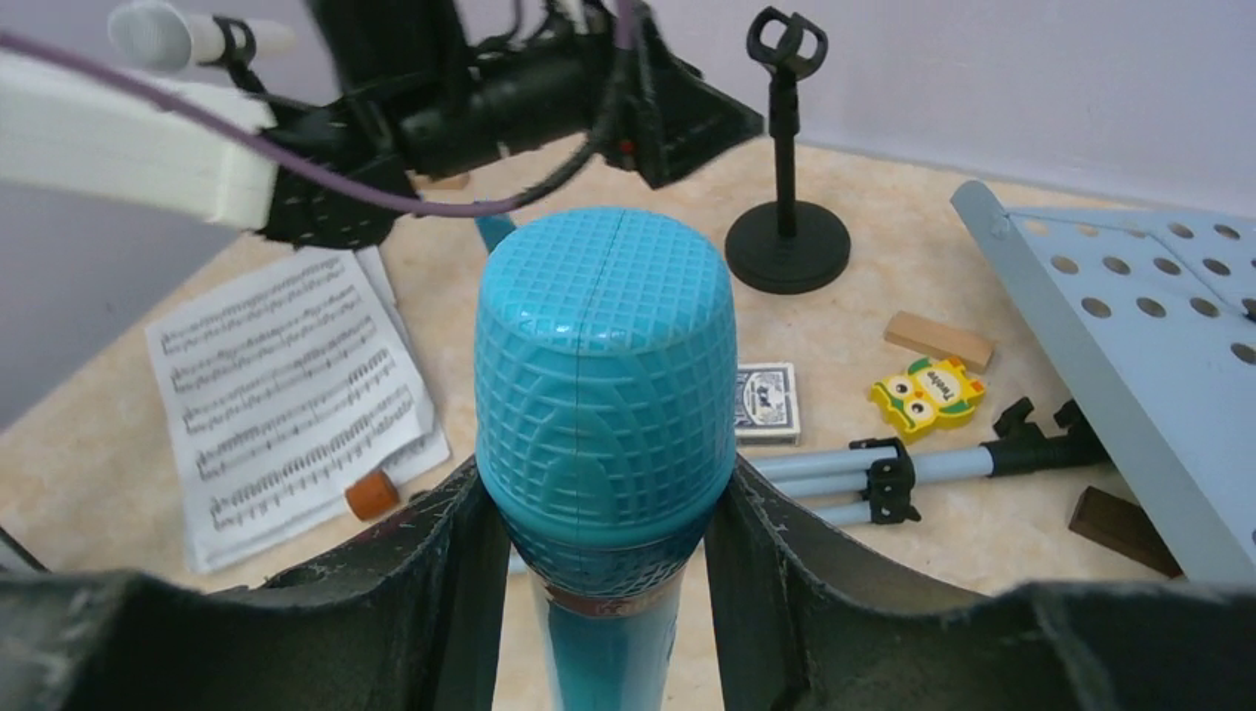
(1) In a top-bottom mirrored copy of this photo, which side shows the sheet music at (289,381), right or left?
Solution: Left
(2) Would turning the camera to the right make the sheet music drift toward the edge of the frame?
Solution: Yes
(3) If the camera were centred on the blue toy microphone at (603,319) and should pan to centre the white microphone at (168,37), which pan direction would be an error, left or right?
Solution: Right
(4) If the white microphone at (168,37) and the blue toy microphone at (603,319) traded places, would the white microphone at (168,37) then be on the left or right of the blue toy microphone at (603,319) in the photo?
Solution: Right
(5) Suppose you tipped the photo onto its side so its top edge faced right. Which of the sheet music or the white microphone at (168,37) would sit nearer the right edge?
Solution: The white microphone
